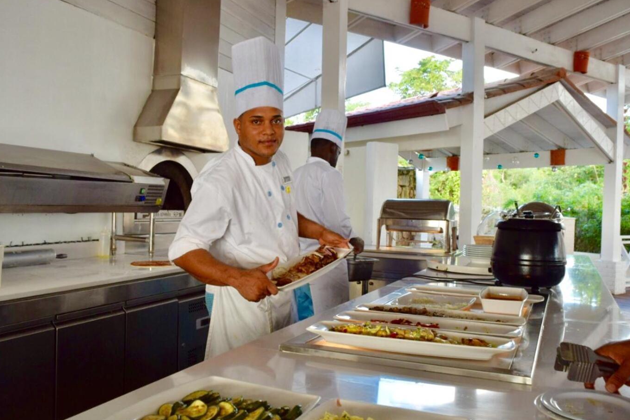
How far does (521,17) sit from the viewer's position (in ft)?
25.0

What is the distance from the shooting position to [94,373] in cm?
276

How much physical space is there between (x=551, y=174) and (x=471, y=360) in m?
26.7

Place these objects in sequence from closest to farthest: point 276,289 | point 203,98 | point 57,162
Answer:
point 276,289, point 57,162, point 203,98

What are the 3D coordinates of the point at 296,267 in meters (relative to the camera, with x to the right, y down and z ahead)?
(-0.07, 0.22, 1.97)

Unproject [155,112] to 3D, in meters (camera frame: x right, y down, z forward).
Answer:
(-1.28, -0.78, 4.16)

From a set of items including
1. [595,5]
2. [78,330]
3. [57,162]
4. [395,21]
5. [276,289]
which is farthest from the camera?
[595,5]

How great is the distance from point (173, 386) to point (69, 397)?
1.80 metres

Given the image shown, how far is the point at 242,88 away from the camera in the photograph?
2.20 metres

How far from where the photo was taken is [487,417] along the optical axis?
1.02 metres

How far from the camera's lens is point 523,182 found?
86.4ft

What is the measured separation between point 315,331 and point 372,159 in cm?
569

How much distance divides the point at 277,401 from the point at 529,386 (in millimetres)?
611

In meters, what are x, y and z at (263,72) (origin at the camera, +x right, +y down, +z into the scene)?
(-0.22, -0.59, 2.21)

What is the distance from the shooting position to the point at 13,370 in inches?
92.7

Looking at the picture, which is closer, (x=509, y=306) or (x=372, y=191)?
(x=509, y=306)

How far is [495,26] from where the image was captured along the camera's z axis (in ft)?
24.1

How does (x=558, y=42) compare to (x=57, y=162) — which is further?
(x=558, y=42)

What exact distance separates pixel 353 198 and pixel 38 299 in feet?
17.5

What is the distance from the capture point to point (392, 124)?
25.0 feet

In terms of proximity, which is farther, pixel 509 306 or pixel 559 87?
pixel 559 87

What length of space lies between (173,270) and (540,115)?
24.0 ft

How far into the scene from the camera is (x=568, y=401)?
1.08 metres
